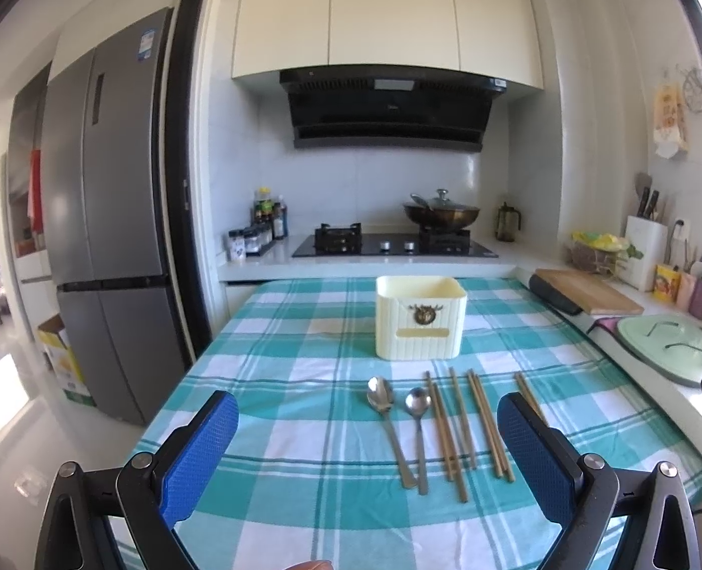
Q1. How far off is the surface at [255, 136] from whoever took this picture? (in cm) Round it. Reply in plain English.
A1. Looking through the camera, the surface at [255, 136] is about 132 cm away.

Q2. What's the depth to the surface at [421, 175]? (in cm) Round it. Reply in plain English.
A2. The camera sees the surface at [421, 175] at a depth of 143 cm.

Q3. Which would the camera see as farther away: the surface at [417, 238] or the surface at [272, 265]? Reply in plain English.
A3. In terms of distance to the camera, between the surface at [417, 238] and the surface at [272, 265] the larger belongs to the surface at [417, 238].

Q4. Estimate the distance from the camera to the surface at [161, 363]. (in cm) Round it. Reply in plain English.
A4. Relative to the camera, the surface at [161, 363] sits at a depth of 106 cm.

